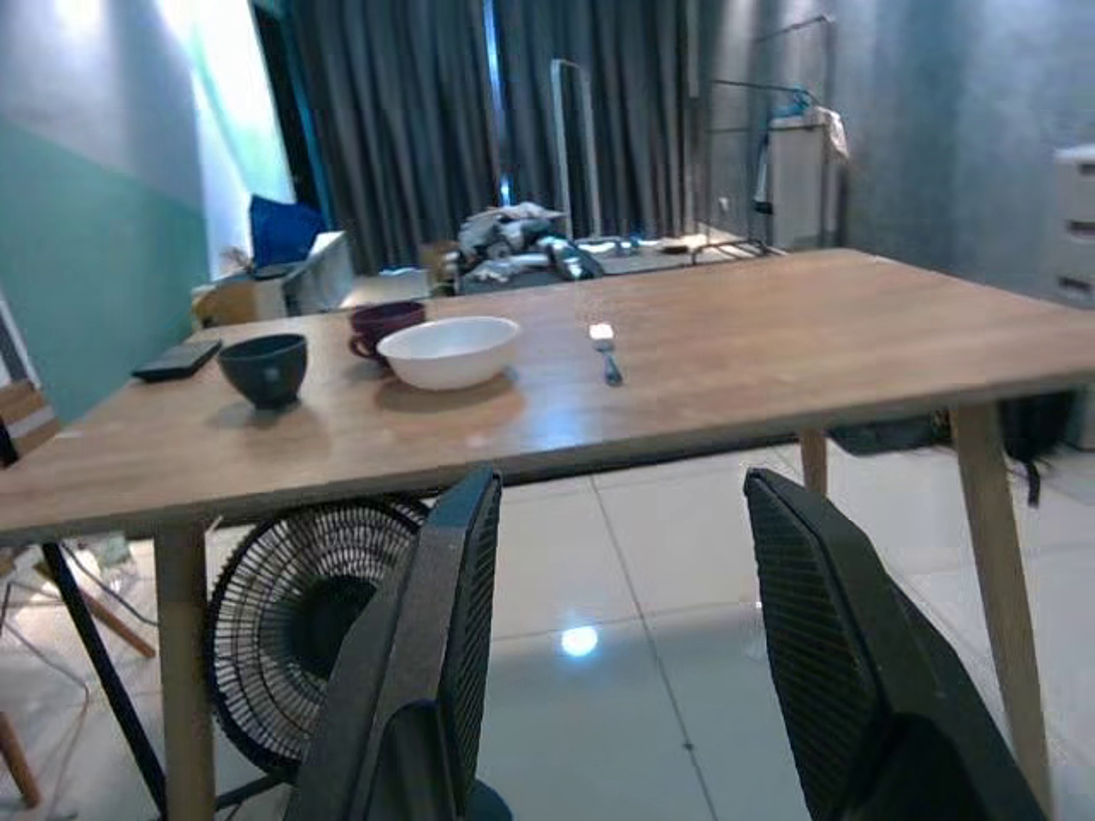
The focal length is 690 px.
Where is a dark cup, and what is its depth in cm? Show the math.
Pixel: (264, 368)
Edge pixels: (227, 377), (305, 367)
Apparent span = sqrt((305 - 227)^2 + (377 - 367)^2) = 79 px
Physical span: about 8.2 cm
Distance = focal length * physical span / apparent span = 690 * 8.2 / 79 = 71.6 cm
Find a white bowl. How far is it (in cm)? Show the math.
Pixel: (473, 354)
Edge pixels: (388, 359), (514, 348)
Apparent span = sqrt((514 - 388)^2 + (359 - 348)^2) = 126 px
Physical span: about 13.8 cm
Distance = focal length * physical span / apparent span = 690 * 13.8 / 126 = 75.6 cm
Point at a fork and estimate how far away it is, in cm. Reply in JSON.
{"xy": [599, 332], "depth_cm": 89.3}
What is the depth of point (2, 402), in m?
1.138
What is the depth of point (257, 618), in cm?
79.0
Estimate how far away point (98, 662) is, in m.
0.871
